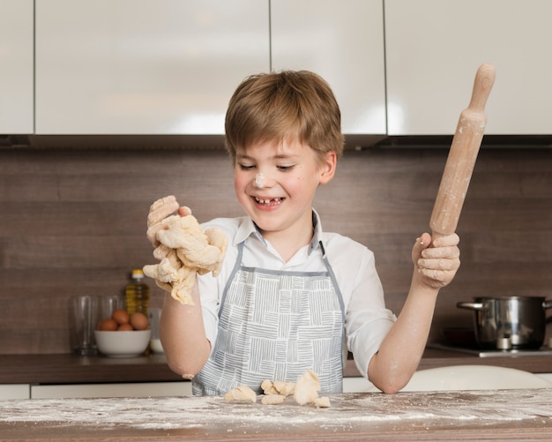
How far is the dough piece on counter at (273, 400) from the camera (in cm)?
95.6
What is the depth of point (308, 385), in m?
0.941
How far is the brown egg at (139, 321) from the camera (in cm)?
210.5
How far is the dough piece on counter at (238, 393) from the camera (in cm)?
97.3
